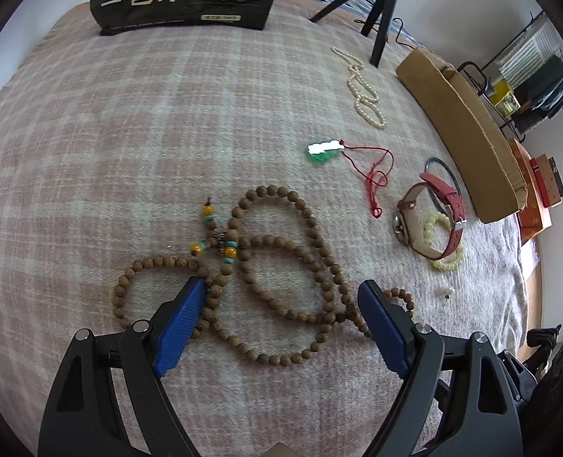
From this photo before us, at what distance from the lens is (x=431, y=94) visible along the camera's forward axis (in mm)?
206

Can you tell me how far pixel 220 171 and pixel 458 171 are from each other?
28.2 cm

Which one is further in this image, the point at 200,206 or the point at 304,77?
the point at 304,77

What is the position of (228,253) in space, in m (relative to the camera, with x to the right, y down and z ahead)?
(-0.028, 0.013, 0.116)

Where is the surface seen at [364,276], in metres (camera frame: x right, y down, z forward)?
(0.054, 0.032, 0.139)

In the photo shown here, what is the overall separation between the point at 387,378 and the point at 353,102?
244 mm

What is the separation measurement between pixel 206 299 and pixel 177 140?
3.97 inches

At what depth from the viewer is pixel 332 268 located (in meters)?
0.130

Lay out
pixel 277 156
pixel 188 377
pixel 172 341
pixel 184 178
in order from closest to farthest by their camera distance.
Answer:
pixel 172 341 → pixel 188 377 → pixel 184 178 → pixel 277 156

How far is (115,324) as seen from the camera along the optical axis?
9.2 cm

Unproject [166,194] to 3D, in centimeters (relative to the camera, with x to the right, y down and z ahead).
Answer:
(-6.7, -1.9, 11.8)

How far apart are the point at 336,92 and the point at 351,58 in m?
0.102

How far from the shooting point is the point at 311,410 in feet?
0.352

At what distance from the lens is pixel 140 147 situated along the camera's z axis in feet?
0.394

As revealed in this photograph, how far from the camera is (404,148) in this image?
0.190 metres

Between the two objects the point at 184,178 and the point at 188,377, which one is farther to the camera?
the point at 184,178

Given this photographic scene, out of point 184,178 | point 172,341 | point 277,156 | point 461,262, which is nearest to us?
point 172,341

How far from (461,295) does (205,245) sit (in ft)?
0.773

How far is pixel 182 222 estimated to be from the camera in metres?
0.118

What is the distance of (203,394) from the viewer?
0.096 metres

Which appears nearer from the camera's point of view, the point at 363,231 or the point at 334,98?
the point at 363,231

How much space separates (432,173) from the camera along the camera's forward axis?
0.637ft

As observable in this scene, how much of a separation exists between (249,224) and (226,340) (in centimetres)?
6.7
